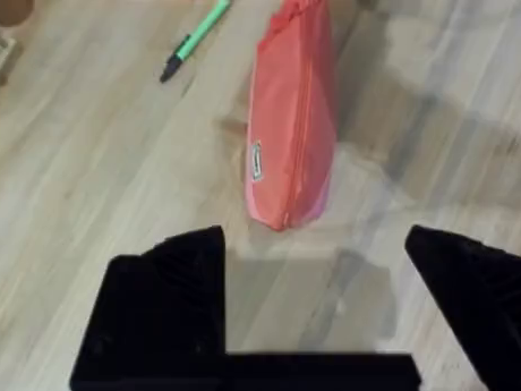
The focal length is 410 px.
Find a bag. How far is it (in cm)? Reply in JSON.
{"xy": [291, 122], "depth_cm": 35.4}
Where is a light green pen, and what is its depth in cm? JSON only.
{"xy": [194, 39], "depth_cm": 46.7}
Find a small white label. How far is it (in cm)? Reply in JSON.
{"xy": [256, 164], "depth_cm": 39.2}
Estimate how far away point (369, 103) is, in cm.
44.4
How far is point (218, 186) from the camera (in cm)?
43.5
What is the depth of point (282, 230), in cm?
40.3
